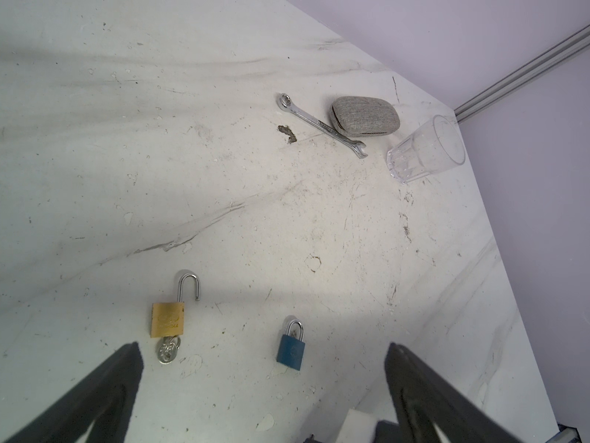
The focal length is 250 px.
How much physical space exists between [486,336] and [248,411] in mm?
464

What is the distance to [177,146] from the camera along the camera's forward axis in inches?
9.73

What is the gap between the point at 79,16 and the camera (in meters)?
0.225

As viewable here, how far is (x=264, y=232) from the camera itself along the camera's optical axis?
0.279 m

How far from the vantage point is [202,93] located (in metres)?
0.284

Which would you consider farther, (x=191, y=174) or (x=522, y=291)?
(x=522, y=291)

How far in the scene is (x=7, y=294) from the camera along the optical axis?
0.483ft

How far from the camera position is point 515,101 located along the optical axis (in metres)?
0.695

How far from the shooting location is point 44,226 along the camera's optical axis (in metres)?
0.167

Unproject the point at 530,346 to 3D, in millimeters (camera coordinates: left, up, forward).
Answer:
(-479, -239, 576)

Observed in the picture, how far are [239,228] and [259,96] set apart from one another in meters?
0.184

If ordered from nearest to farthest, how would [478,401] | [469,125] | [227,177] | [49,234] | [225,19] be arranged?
[49,234] → [227,177] → [225,19] → [478,401] → [469,125]

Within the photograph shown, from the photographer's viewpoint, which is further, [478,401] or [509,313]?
[509,313]

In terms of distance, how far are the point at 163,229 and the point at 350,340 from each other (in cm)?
23.9

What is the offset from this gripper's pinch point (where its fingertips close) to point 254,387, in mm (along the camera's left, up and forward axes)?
(26, -91, 132)

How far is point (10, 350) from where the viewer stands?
142mm

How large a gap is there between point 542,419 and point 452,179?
0.446 metres

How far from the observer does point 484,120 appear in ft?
2.433

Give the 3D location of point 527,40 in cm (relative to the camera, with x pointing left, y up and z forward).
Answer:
(-51.0, 37.5, 61.2)

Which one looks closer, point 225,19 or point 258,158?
point 258,158

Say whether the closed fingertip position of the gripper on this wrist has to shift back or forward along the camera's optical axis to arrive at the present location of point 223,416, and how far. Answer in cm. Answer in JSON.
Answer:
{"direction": "forward", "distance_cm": 11.0}

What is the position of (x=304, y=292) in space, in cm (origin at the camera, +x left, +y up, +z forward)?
(-0.9, -7.5, 28.7)

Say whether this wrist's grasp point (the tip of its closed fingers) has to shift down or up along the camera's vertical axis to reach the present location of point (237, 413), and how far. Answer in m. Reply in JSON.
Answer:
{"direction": "down", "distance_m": 0.104}

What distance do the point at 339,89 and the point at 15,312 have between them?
0.494 meters

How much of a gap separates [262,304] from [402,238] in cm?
27.4

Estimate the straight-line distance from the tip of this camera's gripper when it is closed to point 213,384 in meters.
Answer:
0.149

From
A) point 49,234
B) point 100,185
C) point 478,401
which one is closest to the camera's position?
point 49,234
